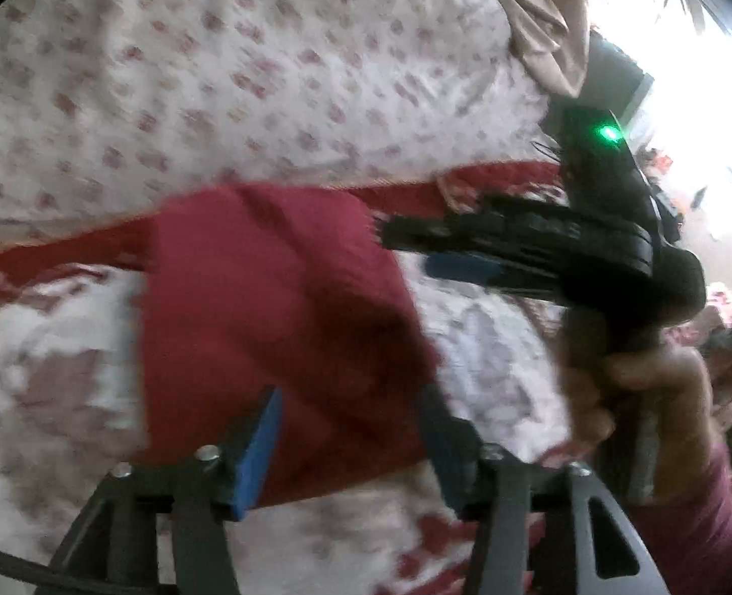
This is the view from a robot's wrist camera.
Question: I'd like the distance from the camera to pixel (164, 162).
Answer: 295 mm

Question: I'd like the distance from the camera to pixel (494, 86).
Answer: 514 mm

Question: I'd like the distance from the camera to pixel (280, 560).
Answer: 128 mm

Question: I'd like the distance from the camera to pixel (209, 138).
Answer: 313 mm

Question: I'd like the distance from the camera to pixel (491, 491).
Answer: 62 mm

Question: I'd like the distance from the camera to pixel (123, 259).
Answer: 245 mm

